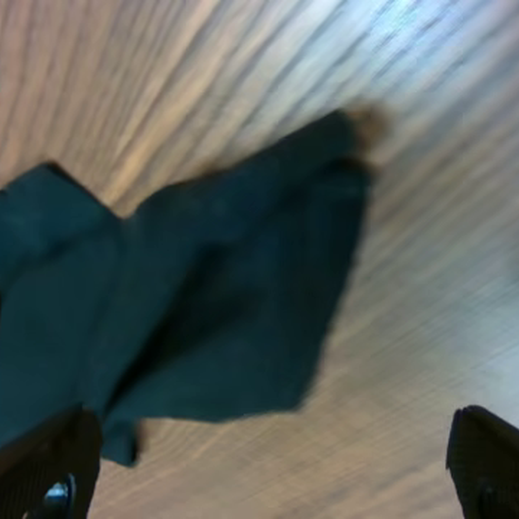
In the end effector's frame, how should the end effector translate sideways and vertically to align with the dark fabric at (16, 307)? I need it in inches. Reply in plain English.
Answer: In the tool frame, pointing the fingers straight at the dark fabric at (16, 307) calls for a shift of 4.7 in to the left and 1.5 in down.
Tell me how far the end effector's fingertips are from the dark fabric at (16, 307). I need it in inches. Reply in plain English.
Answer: The gap between the jaw tips and the dark fabric at (16, 307) is about 6.6 in.
